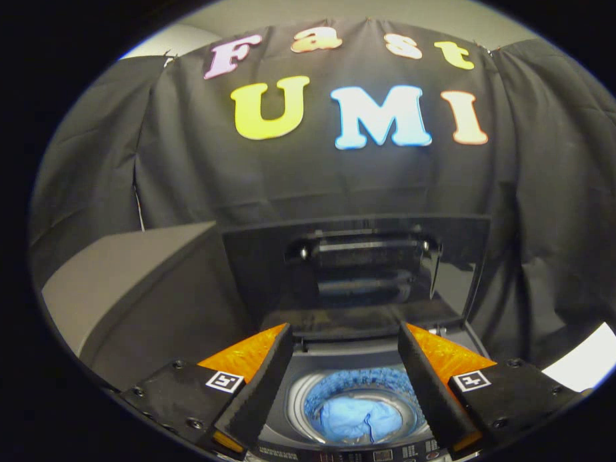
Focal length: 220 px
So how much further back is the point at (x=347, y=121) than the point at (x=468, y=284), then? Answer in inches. 16.3 inches
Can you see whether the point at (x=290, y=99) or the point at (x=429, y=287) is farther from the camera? the point at (x=290, y=99)
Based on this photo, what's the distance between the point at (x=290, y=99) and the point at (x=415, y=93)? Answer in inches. 18.3 inches
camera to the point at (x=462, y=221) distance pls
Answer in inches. 9.0 inches
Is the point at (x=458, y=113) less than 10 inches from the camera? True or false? false
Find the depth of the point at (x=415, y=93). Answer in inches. 22.7 inches
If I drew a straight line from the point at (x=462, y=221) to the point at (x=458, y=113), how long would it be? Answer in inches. 28.1 inches
